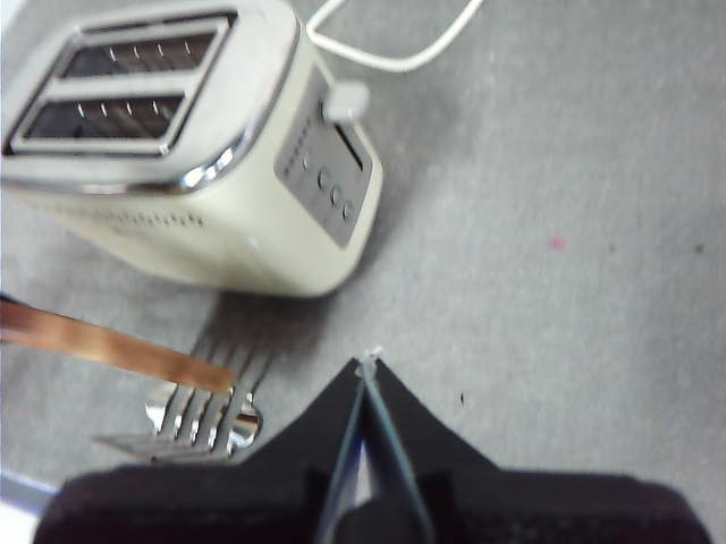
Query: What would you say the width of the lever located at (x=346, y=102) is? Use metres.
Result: around 0.030 m
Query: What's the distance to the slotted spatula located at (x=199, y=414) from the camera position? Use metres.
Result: around 0.425 m
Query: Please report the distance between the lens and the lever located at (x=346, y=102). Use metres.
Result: around 0.323 m
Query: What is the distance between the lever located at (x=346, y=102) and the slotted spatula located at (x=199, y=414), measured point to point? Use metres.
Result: around 0.278 m
